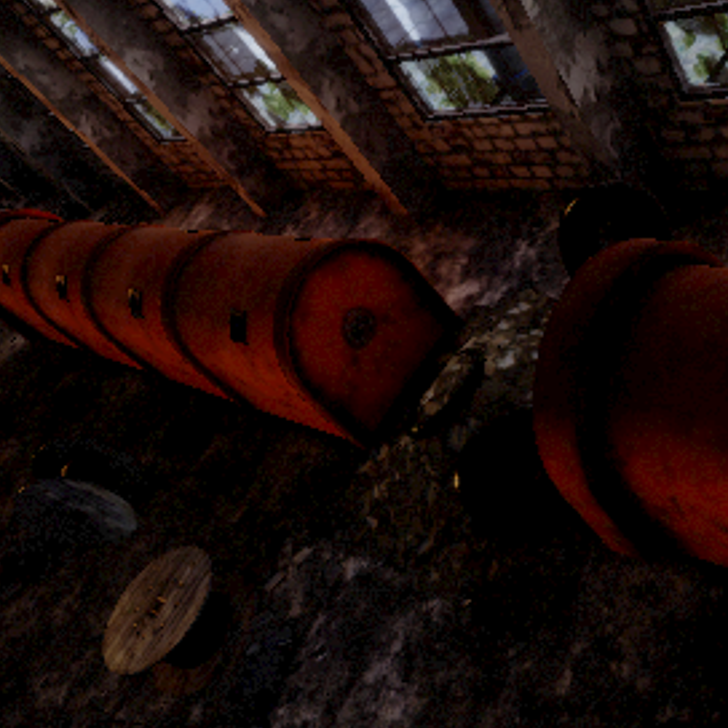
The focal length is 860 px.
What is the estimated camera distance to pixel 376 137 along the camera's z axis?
1315 centimetres

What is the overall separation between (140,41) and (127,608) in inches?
380

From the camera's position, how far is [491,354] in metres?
9.74

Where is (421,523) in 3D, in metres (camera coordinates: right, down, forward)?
(0.68, 1.78, 9.51)

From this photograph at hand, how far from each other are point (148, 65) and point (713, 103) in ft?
33.6

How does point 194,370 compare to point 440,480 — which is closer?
point 440,480

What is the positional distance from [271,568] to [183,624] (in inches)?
51.1

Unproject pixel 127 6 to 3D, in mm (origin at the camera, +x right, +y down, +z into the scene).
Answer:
(-3619, -5759, 15574)

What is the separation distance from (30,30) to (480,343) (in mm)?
13459

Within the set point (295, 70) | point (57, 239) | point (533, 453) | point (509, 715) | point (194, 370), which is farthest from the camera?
point (57, 239)

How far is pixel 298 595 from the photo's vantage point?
10.1 meters

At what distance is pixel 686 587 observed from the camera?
22.8ft

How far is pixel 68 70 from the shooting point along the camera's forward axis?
1973 cm

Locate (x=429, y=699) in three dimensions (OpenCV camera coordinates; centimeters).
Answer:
(65, 321, 803)

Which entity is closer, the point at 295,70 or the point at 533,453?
the point at 533,453

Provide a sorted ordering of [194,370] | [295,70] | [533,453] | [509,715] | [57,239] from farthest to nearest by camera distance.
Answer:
[57,239]
[194,370]
[295,70]
[533,453]
[509,715]

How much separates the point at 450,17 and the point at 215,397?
11.3 metres

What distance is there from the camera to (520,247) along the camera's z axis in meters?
11.8

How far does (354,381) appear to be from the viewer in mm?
10781

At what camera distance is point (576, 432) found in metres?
6.36

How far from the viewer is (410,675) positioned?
329 inches

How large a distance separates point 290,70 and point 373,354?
14.0 ft

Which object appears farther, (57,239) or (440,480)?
(57,239)
